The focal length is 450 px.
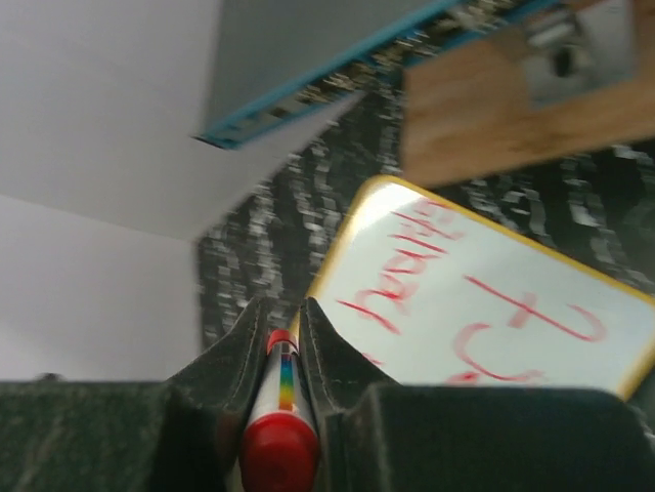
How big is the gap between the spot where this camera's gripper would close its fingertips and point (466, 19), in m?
0.21

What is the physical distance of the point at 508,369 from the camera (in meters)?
0.42

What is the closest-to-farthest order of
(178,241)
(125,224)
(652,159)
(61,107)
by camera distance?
(652,159) → (61,107) → (125,224) → (178,241)

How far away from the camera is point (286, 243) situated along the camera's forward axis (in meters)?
0.82

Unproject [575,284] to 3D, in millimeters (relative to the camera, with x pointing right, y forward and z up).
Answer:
(212, 398, -33)

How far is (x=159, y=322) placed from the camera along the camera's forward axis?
0.94m

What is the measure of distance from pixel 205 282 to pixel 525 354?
743 millimetres

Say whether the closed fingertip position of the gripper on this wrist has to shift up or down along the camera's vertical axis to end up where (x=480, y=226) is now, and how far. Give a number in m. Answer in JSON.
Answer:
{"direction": "up", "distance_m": 0.039}

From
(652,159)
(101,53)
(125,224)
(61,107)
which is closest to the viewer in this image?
(652,159)

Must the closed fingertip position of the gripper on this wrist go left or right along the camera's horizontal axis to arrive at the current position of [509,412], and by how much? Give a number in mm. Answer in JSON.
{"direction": "right", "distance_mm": 29}

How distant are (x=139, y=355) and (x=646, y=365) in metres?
0.83

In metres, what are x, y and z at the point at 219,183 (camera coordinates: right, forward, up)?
(-0.226, 0.906, 0.128)

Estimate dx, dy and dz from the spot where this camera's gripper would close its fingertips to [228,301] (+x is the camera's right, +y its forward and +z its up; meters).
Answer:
(-0.192, 0.761, -0.095)

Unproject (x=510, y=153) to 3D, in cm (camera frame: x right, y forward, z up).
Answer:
(21.1, 53.7, 10.8)

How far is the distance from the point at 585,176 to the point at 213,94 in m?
0.40

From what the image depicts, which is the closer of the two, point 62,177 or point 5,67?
point 5,67

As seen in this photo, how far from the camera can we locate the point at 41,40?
1.885 ft

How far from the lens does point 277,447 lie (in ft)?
0.23

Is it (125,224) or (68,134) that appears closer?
(68,134)

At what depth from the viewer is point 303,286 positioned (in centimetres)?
75.7

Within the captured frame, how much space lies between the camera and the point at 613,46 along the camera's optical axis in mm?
480

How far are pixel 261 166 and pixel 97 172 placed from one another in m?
0.32

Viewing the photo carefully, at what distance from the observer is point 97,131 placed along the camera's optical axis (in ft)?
2.39

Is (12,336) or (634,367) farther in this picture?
(12,336)

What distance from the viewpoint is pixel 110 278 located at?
2.979ft

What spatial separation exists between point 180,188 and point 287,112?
1.885 ft

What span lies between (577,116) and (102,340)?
85.7cm
